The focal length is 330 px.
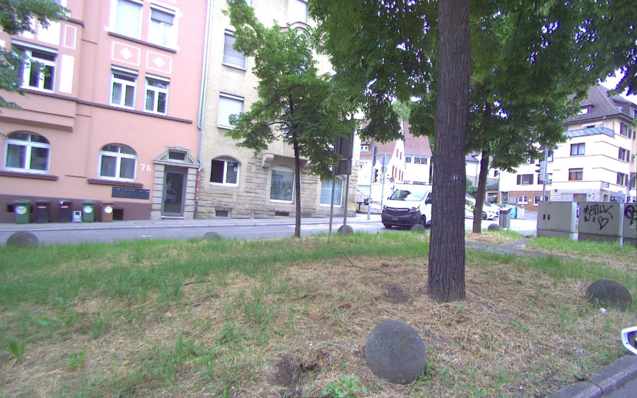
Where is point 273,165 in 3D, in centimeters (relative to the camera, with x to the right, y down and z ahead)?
(-279, -199, 1915)

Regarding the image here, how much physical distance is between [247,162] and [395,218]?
28.0ft

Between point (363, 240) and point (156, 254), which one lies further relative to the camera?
point (363, 240)

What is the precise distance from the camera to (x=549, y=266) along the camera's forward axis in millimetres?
5807

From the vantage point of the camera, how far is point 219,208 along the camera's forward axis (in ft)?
57.9

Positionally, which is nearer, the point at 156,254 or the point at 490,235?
the point at 156,254

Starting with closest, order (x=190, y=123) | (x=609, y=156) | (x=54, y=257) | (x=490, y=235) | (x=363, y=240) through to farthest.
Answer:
(x=54, y=257)
(x=363, y=240)
(x=490, y=235)
(x=190, y=123)
(x=609, y=156)

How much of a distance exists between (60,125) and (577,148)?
2024 inches

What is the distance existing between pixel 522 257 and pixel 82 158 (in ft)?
55.1

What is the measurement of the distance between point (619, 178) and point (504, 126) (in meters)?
46.3

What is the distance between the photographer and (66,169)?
14.1m

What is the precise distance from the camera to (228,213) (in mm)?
17807

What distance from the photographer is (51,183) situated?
13929 mm

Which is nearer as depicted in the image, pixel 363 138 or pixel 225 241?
pixel 363 138

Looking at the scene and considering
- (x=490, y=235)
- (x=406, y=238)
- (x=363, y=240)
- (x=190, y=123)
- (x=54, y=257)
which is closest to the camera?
(x=54, y=257)

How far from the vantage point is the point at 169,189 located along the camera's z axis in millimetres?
16464

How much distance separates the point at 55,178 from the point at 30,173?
0.81 meters

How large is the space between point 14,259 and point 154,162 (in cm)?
1164

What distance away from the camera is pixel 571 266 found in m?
5.96

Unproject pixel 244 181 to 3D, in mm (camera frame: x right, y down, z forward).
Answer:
(-4237, -1065, 17996)

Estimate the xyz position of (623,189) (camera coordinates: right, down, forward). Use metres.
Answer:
(34.32, -1.31, 37.02)

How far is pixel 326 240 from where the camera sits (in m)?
7.87

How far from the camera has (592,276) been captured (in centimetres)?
550
